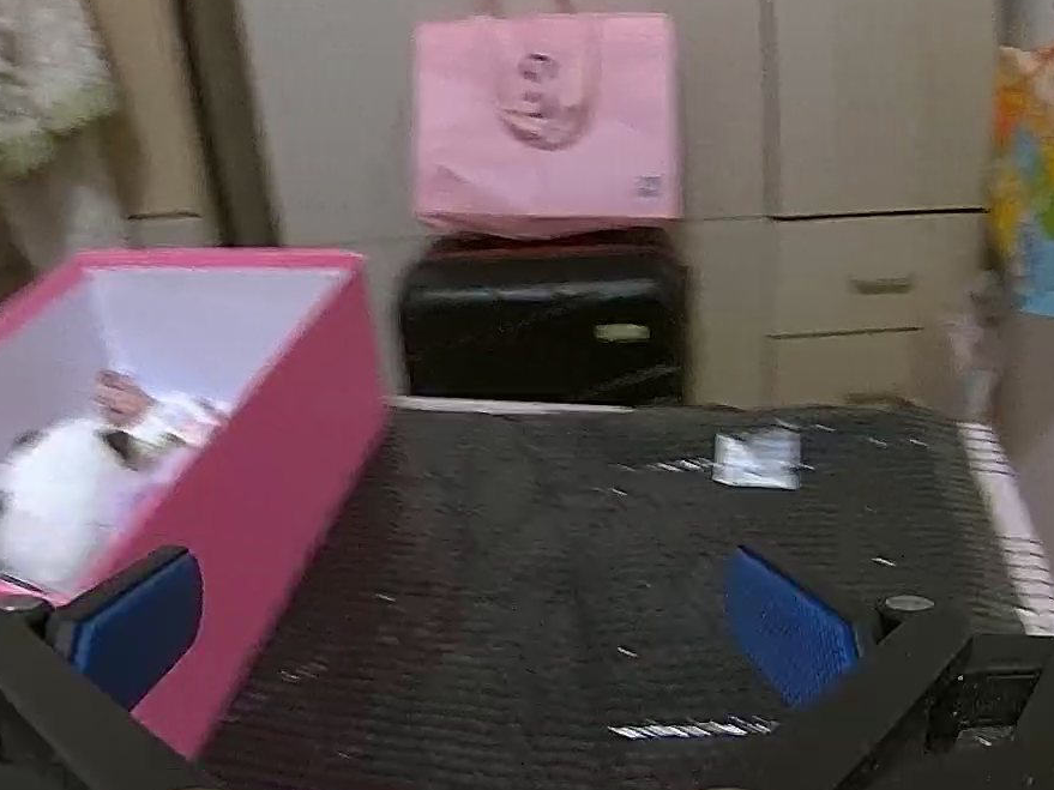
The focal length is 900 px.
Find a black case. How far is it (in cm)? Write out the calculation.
Position in the image: (544, 319)
Opposite edges: (395, 316), (690, 316)
Apparent span = 690 - 395 = 295 px
Real span ≈ 35.2 cm
Depth = focal length * real span / apparent span = 900 * 35.2 / 295 = 107.4 cm
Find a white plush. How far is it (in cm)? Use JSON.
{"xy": [54, 495], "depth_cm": 36.6}
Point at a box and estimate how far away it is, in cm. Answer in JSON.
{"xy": [259, 469], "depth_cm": 37.6}
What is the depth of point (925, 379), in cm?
124.9
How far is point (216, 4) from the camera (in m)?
1.270
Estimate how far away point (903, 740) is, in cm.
6.7
